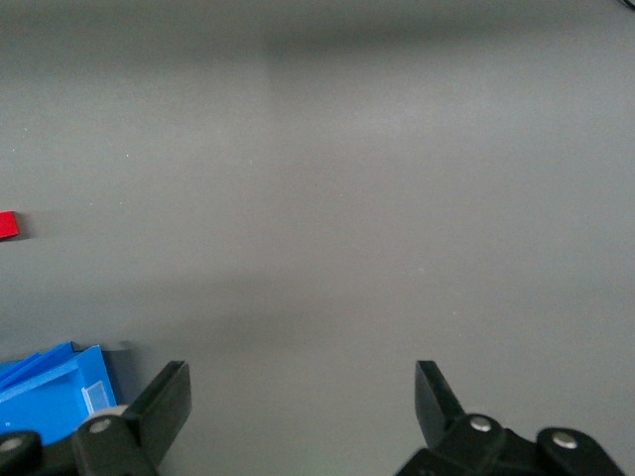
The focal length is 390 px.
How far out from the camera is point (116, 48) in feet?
1.70

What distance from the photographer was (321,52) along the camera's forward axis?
51.5 centimetres

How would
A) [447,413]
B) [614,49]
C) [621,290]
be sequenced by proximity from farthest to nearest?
[621,290] → [614,49] → [447,413]

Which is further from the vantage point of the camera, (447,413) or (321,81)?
(321,81)

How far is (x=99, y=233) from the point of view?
0.57 meters

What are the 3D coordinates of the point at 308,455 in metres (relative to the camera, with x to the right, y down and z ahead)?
(-0.020, 0.358, 0.632)

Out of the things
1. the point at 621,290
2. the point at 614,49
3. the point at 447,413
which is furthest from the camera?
the point at 621,290

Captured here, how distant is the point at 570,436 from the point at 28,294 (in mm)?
713

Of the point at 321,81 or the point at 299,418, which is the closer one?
the point at 321,81

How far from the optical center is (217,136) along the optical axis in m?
0.54

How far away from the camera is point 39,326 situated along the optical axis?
1.962 feet

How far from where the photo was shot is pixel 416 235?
558 mm

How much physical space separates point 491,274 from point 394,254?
14.8cm

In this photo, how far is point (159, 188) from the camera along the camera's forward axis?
0.55 metres

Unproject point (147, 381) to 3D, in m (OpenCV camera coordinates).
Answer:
(-0.277, 0.228, 0.612)

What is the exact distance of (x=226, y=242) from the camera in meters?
0.57

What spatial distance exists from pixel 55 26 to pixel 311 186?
408 mm

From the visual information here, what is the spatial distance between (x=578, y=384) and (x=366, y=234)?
41.4 centimetres

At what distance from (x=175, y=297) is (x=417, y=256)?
37.0cm

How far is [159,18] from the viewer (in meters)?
0.51

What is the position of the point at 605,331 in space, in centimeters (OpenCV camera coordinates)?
(43.5, 14.1, 57.9)

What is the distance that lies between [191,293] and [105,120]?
0.904 feet

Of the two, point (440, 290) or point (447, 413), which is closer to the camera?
point (447, 413)
